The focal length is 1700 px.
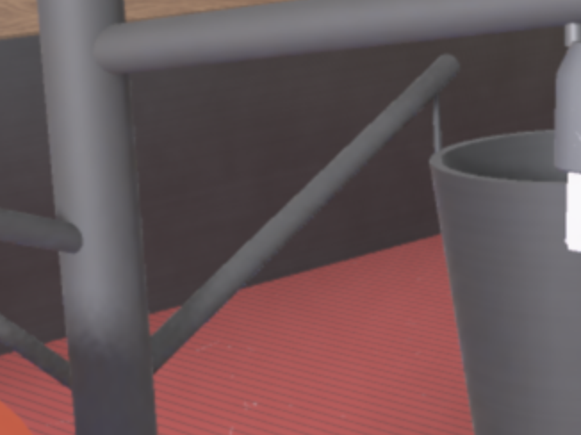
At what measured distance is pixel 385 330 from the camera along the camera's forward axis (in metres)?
0.998

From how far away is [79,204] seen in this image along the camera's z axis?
0.376 m

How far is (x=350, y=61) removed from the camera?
1.160 metres

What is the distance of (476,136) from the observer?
125.8 centimetres
